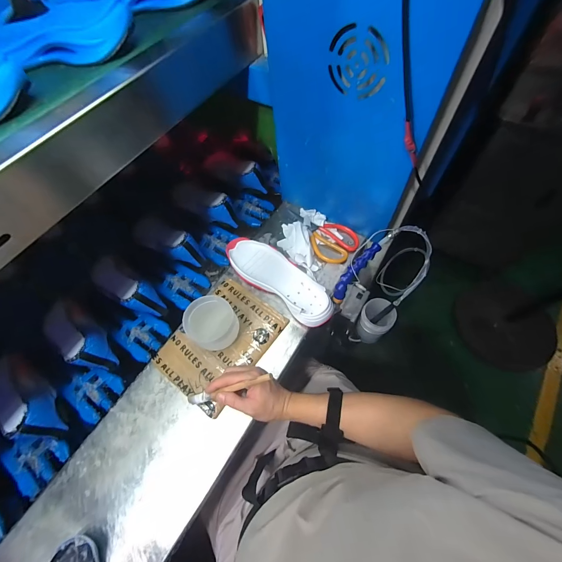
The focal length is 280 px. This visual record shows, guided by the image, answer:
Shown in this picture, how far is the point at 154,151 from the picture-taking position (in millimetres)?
910

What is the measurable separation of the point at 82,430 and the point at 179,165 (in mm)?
817

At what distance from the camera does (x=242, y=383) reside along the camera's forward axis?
44.6 centimetres

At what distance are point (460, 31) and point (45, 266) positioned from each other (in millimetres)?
973

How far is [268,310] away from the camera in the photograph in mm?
586

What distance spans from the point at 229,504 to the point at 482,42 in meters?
0.843

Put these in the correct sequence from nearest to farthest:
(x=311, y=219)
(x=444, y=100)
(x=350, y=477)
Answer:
1. (x=350, y=477)
2. (x=444, y=100)
3. (x=311, y=219)

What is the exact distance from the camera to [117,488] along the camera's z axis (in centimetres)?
46.8

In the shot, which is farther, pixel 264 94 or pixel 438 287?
pixel 438 287

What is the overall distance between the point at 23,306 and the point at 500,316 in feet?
5.995

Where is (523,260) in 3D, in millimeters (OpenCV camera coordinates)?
(1095, -94, 1256)

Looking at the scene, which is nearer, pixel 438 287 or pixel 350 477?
pixel 350 477

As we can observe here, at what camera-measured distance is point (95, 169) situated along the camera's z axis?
2.536ft

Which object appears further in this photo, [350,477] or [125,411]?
[125,411]

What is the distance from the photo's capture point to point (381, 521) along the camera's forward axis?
228 mm

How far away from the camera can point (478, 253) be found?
52.56 inches

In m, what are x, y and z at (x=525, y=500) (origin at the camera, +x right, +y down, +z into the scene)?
(0.167, 0.149, 0.189)

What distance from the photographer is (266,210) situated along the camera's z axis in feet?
2.564

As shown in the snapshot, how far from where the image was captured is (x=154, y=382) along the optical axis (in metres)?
0.544

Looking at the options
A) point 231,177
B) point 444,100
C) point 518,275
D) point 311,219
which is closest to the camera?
point 444,100

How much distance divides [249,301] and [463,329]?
1271 millimetres

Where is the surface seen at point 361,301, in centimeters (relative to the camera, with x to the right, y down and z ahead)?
(19.1, 4.9, 65.5)

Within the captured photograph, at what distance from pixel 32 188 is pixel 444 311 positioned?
1.673m
